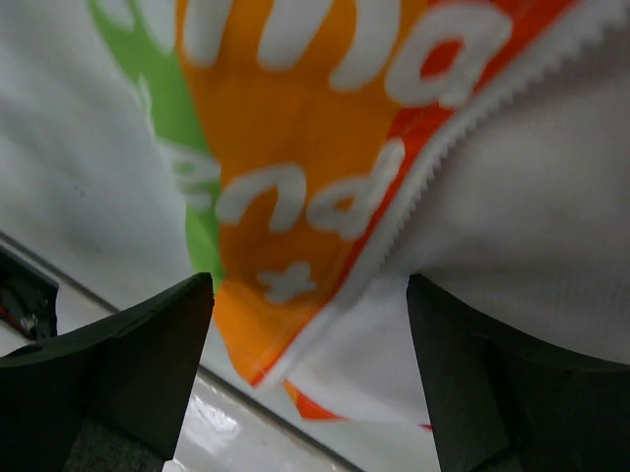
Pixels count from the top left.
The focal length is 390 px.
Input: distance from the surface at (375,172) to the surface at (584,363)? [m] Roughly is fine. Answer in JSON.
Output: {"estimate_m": 0.08}
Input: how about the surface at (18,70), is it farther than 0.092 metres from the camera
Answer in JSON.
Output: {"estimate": true}
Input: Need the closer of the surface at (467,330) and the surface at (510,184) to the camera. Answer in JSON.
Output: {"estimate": "surface at (467,330)"}
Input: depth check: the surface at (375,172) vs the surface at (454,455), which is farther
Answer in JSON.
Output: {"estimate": "surface at (375,172)"}
